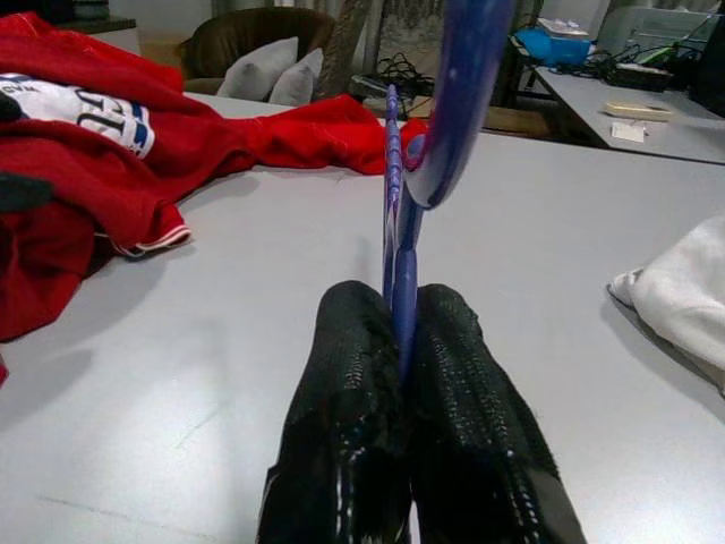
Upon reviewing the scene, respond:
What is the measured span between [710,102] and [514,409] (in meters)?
1.223

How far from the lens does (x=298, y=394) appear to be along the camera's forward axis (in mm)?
66

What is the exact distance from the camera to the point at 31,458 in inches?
8.09

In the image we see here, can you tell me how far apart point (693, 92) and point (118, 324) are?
1266 mm

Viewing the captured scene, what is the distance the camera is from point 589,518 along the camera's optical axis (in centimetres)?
20.6

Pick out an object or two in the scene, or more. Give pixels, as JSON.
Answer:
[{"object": "hanger", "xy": [453, 68]}]

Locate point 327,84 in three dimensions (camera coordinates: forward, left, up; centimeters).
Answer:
(131.1, 9.6, 53.4)

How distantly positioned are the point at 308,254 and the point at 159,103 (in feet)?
0.676

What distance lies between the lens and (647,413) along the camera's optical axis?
0.261 m

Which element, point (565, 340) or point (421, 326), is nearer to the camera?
point (421, 326)

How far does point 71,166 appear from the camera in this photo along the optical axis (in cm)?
29.1

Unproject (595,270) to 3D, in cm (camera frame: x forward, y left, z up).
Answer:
(38.6, -19.8, 0.0)

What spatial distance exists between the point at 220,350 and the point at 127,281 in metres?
0.099

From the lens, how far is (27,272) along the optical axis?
0.916ft

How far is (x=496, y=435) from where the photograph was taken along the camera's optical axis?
0.058m

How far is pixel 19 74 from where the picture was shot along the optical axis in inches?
13.45

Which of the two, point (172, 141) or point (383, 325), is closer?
point (383, 325)

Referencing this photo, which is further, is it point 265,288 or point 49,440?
point 265,288
